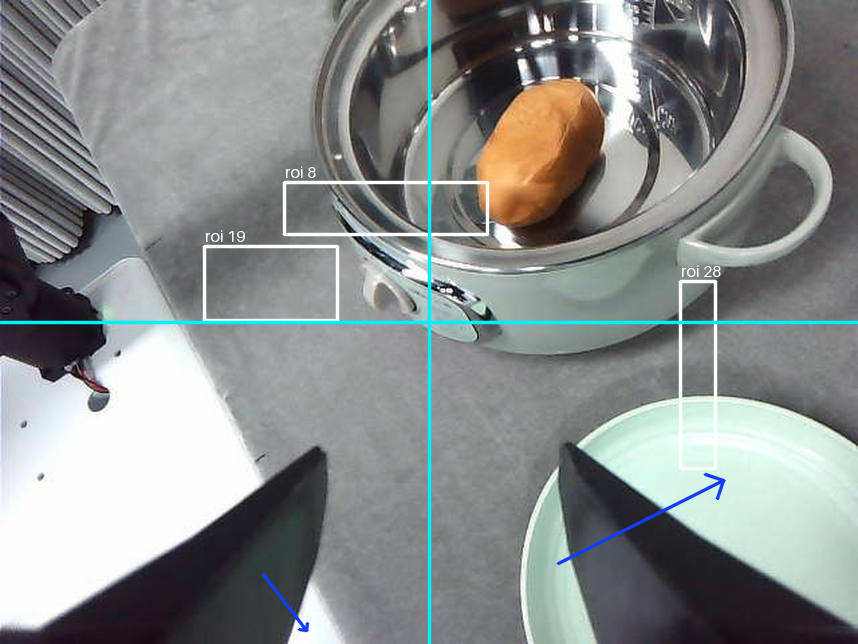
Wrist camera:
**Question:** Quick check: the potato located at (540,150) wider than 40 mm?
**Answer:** yep

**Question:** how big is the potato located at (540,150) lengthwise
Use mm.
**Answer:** ~90 mm

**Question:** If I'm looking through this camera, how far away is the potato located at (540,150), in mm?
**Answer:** ~326 mm

